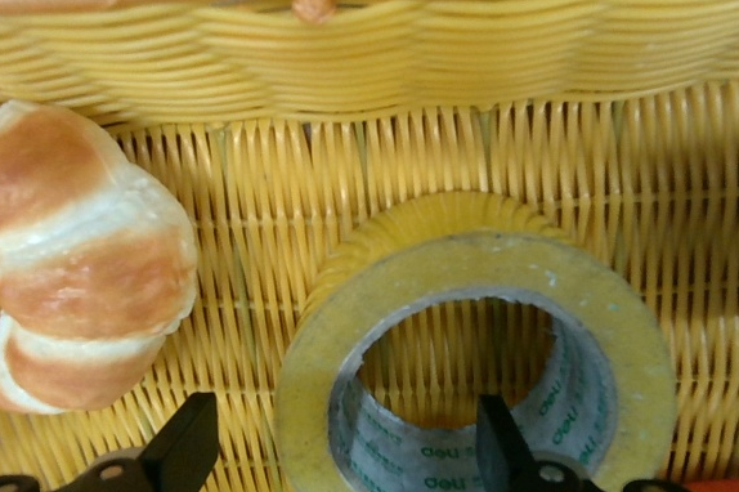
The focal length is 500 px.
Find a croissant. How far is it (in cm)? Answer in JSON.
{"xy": [72, 268], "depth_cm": 12.9}
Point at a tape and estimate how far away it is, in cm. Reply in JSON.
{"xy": [478, 365], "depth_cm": 18.8}
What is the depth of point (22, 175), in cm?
12.7
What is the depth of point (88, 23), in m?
0.109
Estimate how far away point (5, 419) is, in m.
0.181
